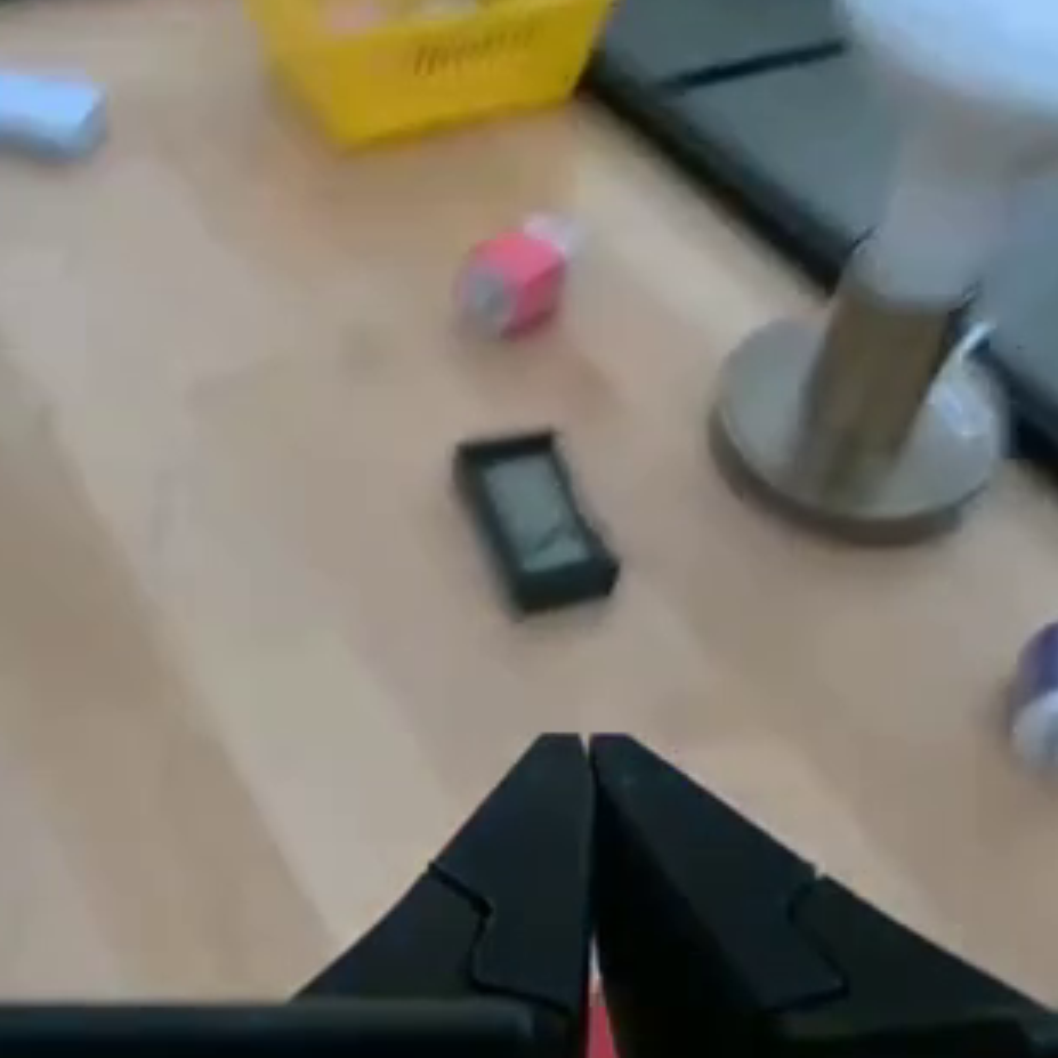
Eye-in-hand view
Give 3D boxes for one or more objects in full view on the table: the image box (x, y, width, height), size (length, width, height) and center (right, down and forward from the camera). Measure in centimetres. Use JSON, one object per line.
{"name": "black rectangular device", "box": [455, 431, 165, 182], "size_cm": [6.2, 3.5, 1.6], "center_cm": [0.0, -0.1, 35.6]}

